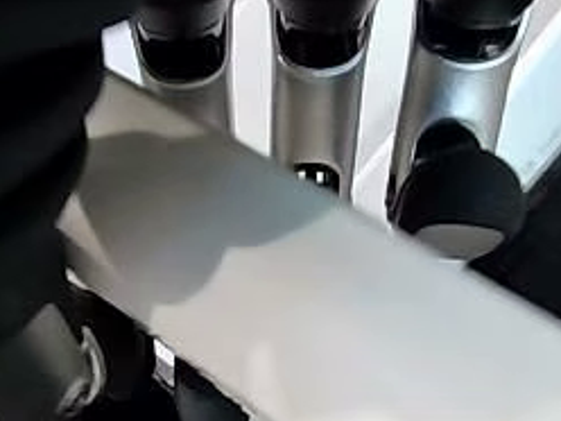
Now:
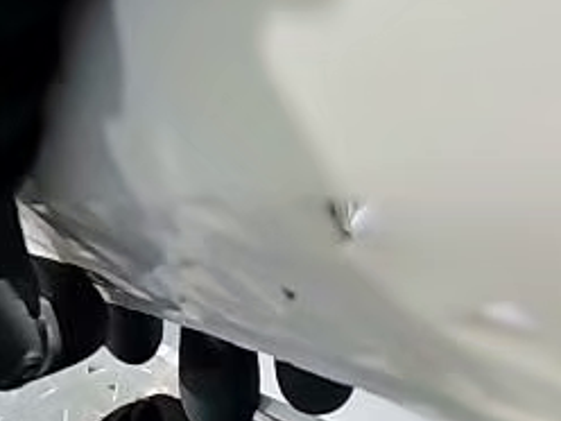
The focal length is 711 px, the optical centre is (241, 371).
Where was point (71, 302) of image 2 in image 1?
on the gripper
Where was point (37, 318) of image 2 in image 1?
on the gripper
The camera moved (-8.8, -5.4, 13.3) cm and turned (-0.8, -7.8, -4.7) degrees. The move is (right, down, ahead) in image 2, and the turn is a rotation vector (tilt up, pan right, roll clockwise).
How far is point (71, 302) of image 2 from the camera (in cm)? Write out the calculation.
In image 1: it moves with the camera, so can't triangulate
Depth: about 10.7 cm
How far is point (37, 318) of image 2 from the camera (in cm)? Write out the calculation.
In image 1: it moves with the camera, so can't triangulate
Depth: about 9.7 cm
